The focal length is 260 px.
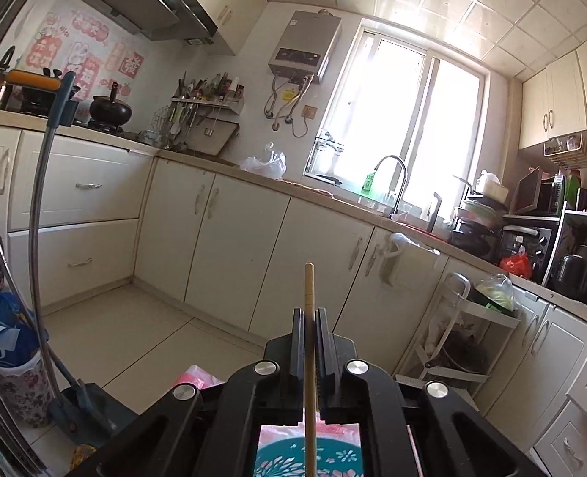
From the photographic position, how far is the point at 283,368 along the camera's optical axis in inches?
3.20

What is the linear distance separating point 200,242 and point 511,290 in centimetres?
141.9

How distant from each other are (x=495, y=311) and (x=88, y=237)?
5.648 feet

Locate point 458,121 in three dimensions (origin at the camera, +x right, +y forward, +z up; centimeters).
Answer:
(119.4, 149.5, 88.4)

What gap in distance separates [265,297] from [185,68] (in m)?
1.732

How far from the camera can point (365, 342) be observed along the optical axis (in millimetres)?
1107

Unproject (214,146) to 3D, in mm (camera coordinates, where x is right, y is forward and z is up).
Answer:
(-516, 1566, 596)

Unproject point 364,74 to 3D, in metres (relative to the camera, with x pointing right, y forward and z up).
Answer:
(0.498, 1.576, 1.206)

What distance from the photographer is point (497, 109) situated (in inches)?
52.43

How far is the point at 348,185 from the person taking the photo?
1.648 metres

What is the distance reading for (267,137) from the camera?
5.363 feet

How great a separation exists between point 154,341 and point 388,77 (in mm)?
2166

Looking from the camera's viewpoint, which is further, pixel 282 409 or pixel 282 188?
pixel 282 188

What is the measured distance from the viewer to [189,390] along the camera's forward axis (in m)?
0.065

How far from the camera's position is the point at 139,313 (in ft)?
3.613

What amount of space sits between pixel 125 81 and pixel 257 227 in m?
1.358

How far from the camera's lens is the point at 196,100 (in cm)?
151.3

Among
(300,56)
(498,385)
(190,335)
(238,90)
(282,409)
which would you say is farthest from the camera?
(238,90)

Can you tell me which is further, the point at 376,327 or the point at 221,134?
the point at 221,134

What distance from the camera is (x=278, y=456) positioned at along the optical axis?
0.144 m

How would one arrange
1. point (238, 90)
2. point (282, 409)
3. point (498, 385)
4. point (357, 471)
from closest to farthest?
point (282, 409) → point (357, 471) → point (498, 385) → point (238, 90)

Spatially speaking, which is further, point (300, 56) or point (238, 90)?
point (238, 90)

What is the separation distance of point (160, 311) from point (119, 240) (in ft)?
1.412
